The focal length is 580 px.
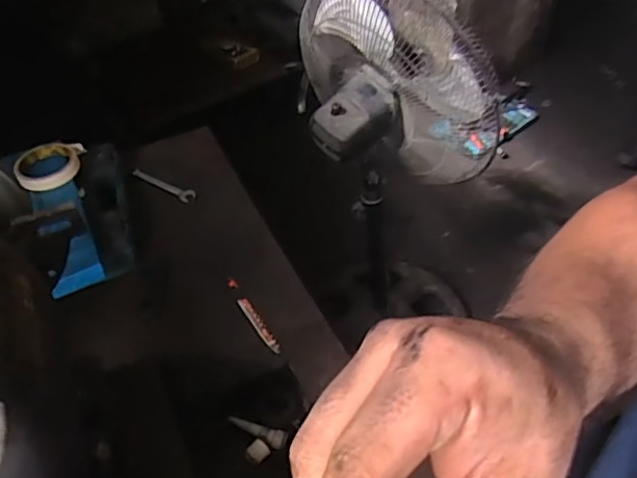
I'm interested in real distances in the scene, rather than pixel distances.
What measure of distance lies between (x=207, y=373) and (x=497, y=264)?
1542 millimetres

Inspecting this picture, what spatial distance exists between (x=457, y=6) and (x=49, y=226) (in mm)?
2008

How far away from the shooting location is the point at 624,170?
2.067 meters

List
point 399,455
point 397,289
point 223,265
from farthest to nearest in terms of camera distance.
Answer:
point 397,289, point 223,265, point 399,455

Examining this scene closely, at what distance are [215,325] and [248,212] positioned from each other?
22.8 cm

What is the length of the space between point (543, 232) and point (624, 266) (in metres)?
1.720

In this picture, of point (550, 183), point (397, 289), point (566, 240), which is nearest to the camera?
point (566, 240)

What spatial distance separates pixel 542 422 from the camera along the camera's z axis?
189 mm

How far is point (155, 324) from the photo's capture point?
75.5 centimetres

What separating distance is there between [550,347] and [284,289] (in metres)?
0.608

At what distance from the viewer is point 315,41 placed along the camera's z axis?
1.225 metres

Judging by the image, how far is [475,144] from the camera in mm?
2220

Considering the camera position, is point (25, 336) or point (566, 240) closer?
point (25, 336)

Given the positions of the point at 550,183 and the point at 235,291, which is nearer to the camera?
the point at 235,291

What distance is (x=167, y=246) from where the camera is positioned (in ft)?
2.893

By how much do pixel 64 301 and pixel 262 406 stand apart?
0.416 m

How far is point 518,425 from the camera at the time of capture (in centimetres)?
18.5

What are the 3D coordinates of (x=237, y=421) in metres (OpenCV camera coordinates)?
(-0.063, 0.143, 0.456)

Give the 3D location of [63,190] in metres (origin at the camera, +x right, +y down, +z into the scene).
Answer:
(-0.382, -0.072, 0.876)

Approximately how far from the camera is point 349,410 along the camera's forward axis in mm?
188

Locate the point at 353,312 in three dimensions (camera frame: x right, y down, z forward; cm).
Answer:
(10.0, 20.8, 165.8)

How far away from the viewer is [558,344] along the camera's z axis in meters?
0.232

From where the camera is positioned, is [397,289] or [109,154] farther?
[397,289]
